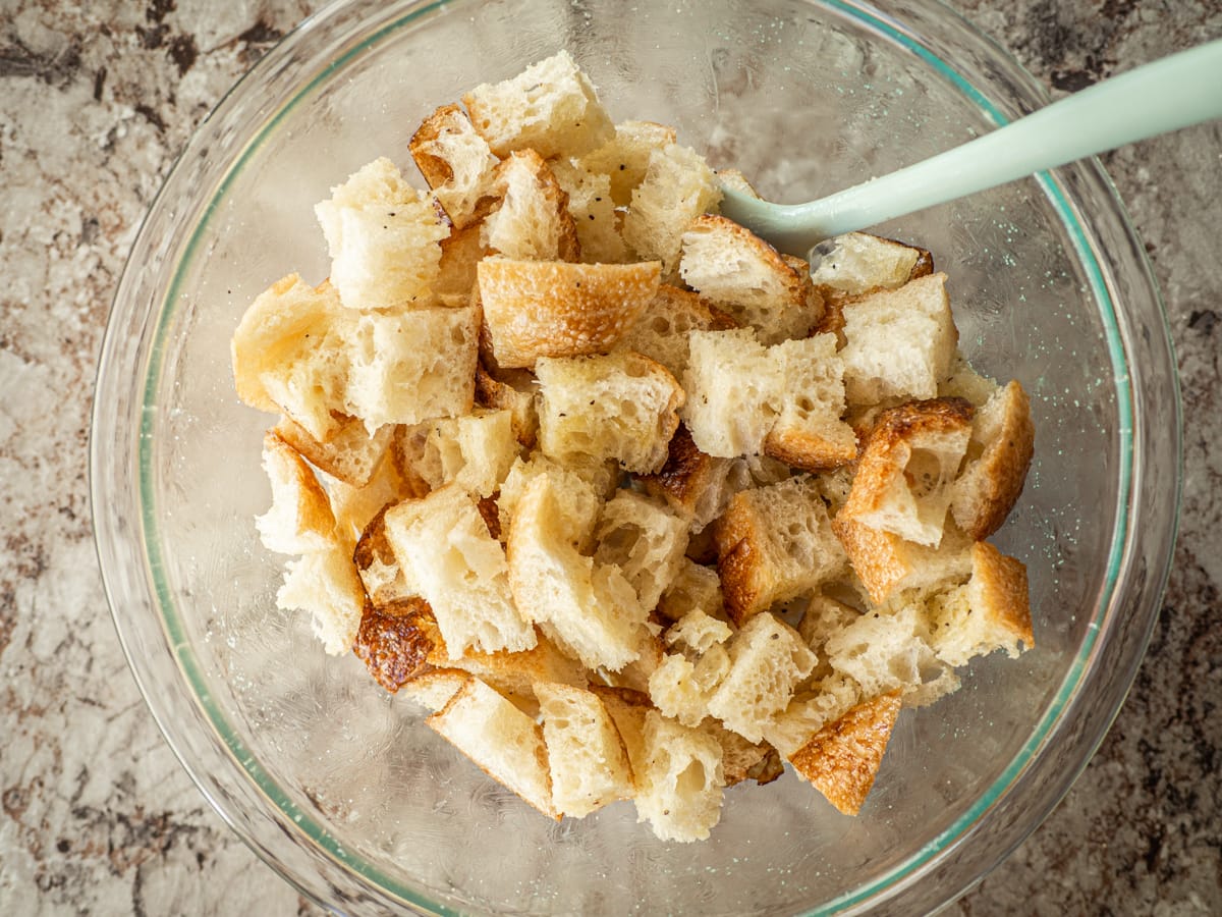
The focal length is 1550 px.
Length of the toasted bread cube at (569, 583) (cm)?
4.2 cm
What's the camera's distance to the golden brown crust at (558, 307) (cm)?
32.5 cm
Actual length of the golden brown crust at (558, 307), please. [cm]
3.7 cm
